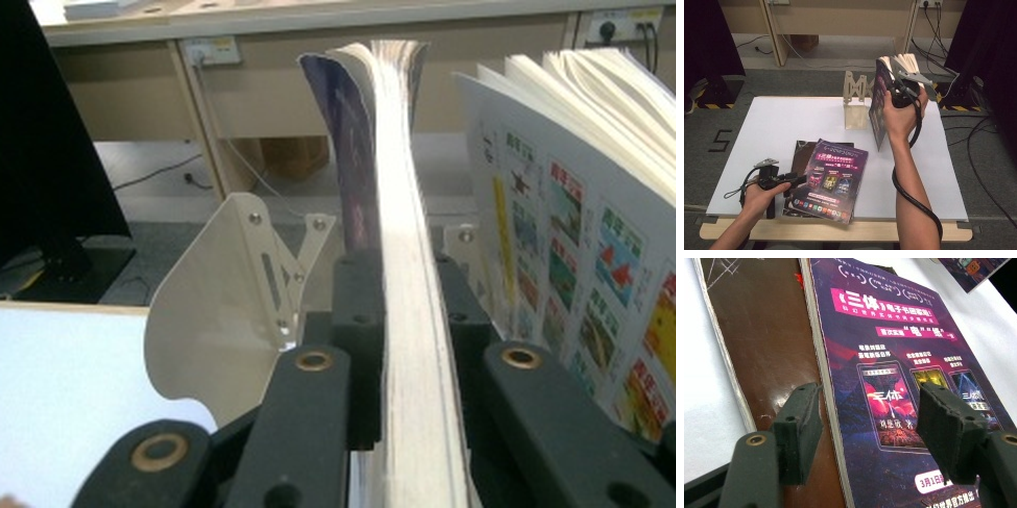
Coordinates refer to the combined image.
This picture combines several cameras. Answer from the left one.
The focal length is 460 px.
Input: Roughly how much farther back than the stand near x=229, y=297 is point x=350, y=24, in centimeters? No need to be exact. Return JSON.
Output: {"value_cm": 98}
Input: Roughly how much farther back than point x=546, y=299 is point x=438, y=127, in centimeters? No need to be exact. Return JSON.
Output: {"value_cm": 127}
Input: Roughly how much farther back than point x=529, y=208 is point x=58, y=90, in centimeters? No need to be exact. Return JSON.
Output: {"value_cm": 102}
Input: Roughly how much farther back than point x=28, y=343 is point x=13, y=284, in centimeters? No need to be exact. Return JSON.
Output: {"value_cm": 105}
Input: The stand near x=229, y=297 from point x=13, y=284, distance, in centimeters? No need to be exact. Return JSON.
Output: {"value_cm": 156}
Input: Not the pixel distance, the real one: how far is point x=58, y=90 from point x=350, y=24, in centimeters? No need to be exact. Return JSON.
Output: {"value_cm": 81}
